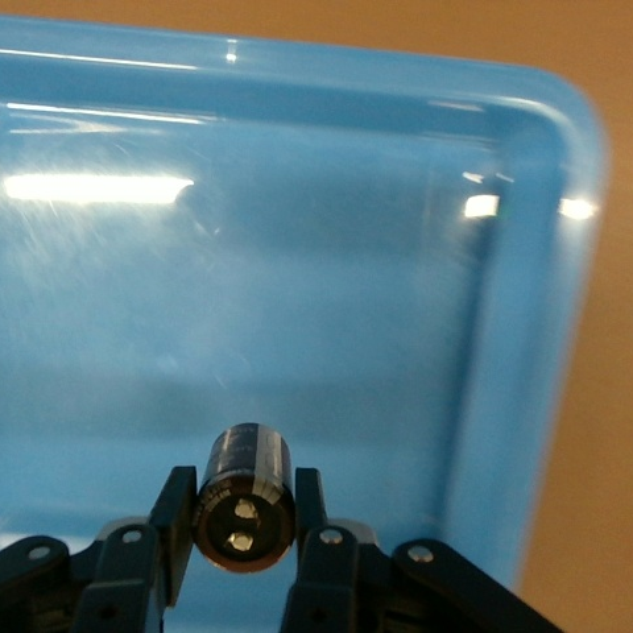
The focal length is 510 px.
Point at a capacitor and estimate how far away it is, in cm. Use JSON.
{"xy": [243, 521], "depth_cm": 14.2}
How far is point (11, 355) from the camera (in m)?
0.231
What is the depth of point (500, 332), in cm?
23.2
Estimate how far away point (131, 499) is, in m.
0.251
